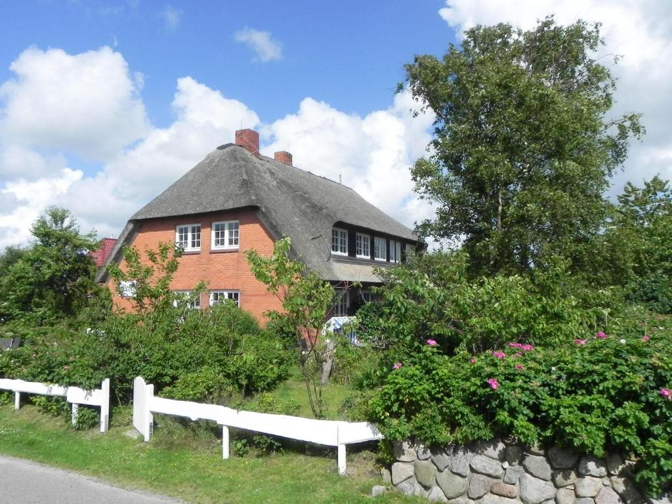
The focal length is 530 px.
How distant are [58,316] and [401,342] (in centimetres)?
1530

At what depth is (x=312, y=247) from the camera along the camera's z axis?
18.5m

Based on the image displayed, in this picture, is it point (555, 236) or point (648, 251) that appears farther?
point (648, 251)

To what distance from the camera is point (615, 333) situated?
7.50 metres

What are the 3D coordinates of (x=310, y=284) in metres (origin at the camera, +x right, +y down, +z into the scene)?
(-0.36, 0.46, 7.59)

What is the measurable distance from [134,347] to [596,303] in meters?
8.62

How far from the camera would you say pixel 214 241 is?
64.5ft

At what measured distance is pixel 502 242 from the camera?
1423cm

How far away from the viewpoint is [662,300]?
19.3m

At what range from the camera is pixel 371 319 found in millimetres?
15914

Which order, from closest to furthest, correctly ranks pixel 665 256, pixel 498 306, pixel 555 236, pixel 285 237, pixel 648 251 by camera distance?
1. pixel 498 306
2. pixel 285 237
3. pixel 555 236
4. pixel 648 251
5. pixel 665 256

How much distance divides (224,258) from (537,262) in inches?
421

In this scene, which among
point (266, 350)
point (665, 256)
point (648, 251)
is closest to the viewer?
point (266, 350)

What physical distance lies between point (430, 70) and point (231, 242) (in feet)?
29.6

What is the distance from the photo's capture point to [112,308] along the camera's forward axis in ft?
39.9

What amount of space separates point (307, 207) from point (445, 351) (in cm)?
1424

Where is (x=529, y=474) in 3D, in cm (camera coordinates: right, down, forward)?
(194, 223, 533)

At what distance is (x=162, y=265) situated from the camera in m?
12.2

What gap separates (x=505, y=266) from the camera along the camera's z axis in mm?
14391

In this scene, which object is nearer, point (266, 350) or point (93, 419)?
point (93, 419)

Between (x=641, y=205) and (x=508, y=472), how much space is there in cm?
3375

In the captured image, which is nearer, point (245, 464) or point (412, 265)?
point (245, 464)

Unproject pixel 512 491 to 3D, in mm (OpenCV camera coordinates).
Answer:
(1781, 2415, 5371)
